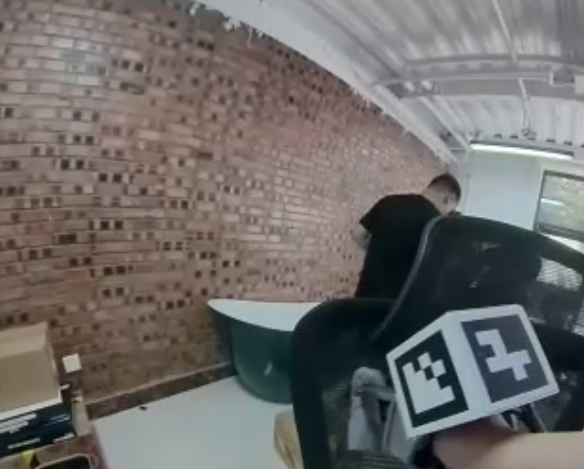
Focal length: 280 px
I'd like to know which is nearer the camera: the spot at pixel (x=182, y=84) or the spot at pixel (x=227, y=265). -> spot at pixel (x=182, y=84)
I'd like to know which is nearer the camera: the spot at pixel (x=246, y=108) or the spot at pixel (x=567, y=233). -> spot at pixel (x=246, y=108)
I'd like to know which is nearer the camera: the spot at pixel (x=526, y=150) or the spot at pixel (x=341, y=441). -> spot at pixel (x=341, y=441)
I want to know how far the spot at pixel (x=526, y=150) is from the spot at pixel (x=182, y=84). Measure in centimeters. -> 300
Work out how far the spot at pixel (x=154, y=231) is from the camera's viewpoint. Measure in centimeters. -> 153
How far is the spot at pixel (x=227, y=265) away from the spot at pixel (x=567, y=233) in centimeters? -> 380
